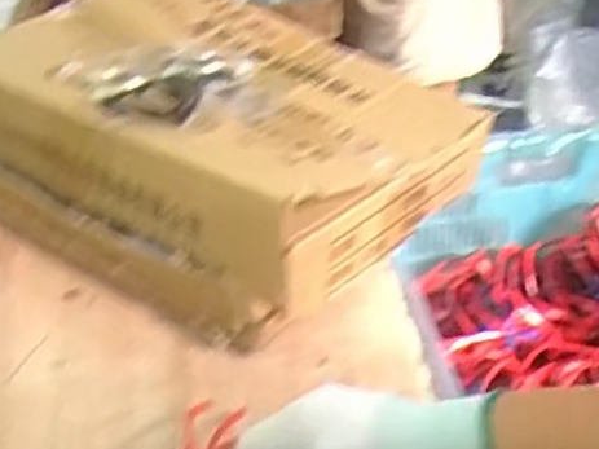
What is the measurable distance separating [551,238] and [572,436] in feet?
2.21

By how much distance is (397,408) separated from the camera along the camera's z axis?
47.4 cm

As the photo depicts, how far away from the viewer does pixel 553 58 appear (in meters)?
1.58

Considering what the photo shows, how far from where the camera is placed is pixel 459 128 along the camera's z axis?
0.79 meters

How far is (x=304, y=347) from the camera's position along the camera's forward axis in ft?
2.19

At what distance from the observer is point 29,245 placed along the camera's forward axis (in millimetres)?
791

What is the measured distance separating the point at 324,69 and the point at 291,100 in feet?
0.26

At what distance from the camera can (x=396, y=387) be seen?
0.66m

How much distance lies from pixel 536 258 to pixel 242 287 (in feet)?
1.74

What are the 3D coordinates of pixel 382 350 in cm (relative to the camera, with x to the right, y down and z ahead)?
(6.5, 9.8, 68.7)

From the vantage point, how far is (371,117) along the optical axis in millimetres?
772

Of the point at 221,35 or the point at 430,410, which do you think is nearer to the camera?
the point at 430,410

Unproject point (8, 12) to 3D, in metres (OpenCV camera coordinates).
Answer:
(-0.346, -0.254, 1.076)

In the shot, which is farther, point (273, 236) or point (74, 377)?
point (74, 377)

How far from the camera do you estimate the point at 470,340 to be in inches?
36.96

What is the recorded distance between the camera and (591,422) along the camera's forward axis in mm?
411

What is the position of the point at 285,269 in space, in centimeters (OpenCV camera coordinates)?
(-1.0, 3.2, 61.5)

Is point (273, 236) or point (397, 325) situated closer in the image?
point (273, 236)

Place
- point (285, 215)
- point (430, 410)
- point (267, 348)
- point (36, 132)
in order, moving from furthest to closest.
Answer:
point (36, 132) > point (267, 348) > point (285, 215) > point (430, 410)

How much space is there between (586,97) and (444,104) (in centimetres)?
100.8

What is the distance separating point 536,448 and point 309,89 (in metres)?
0.47

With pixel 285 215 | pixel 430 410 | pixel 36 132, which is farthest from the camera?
pixel 36 132

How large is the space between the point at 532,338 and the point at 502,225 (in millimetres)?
160
